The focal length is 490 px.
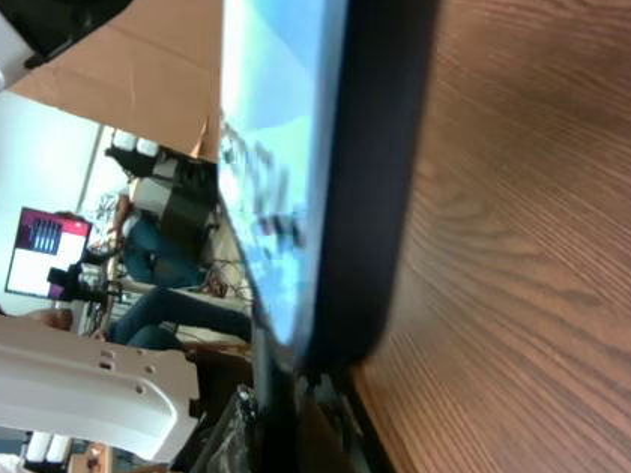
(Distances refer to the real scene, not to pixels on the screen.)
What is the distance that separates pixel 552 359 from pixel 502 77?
0.721 feet

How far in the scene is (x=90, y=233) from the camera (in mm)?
2940

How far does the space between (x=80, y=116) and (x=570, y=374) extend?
0.758 metres

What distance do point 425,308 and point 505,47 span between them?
8.63 inches

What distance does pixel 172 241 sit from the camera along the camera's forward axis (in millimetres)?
3782

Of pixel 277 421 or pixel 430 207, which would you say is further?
pixel 430 207

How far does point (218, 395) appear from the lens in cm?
34.7

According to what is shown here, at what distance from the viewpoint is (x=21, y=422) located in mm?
270

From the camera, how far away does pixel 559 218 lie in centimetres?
31.6

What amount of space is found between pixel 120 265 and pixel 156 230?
1.508ft

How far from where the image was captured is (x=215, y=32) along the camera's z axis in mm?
750

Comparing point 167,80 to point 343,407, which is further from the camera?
point 167,80

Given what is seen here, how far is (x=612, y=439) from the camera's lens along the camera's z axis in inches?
10.11

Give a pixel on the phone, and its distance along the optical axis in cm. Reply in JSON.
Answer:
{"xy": [329, 167], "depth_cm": 3.5}

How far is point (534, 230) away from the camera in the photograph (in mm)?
330

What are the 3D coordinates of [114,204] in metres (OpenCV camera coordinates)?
(-1.766, -0.278, 4.194)

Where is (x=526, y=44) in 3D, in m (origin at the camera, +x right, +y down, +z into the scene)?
(0.159, -0.146, 0.378)
